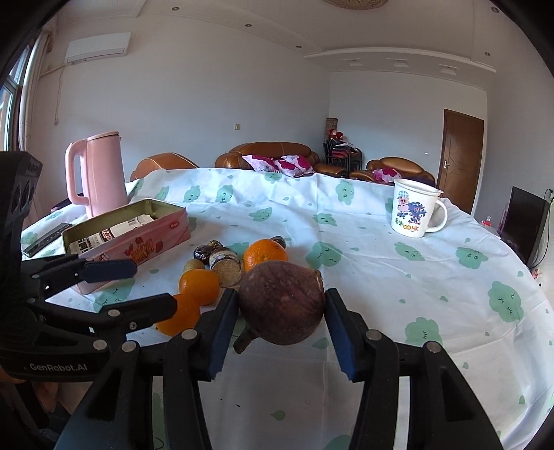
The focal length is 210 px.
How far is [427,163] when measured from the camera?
319.1 centimetres

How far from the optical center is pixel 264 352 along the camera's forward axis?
0.146 metres

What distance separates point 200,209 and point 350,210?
1.069 feet

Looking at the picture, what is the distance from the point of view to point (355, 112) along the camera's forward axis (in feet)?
12.563

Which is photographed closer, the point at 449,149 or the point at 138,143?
the point at 138,143

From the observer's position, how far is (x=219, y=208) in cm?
43.2

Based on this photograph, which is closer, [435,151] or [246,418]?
[246,418]

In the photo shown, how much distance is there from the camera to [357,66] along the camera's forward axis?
316.8cm

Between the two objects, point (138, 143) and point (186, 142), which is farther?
point (186, 142)

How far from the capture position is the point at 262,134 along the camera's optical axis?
3.160 m

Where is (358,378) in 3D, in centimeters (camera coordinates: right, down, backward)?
(2.9, 5.1, -6.1)

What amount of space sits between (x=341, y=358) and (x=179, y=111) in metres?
2.886

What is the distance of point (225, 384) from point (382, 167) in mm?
4133

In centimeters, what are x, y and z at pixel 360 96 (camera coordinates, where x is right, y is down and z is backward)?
(174.1, -308.4, -360.2)

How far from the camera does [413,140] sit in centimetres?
321.6

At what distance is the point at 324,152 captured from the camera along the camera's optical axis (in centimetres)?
429.7

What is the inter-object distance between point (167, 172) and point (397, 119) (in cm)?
442.3

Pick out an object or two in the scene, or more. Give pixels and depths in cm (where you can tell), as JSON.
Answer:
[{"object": "pink kettle", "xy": [98, 173]}, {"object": "air conditioner", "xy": [98, 47]}, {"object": "dark screen", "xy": [529, 222]}, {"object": "brown door", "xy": [460, 159]}, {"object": "white cartoon mug", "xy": [415, 213], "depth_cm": 32.7}]
